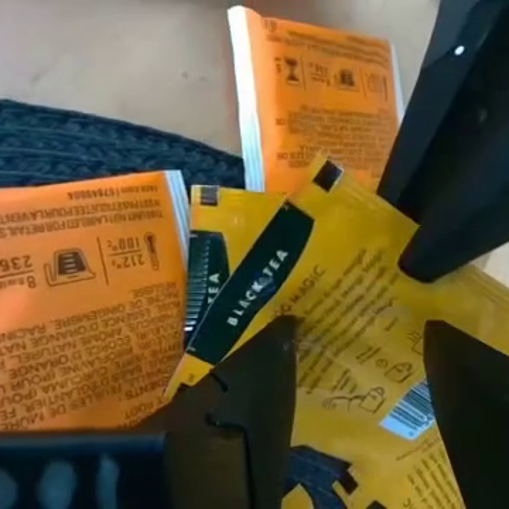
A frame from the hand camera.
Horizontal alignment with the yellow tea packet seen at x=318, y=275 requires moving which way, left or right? left
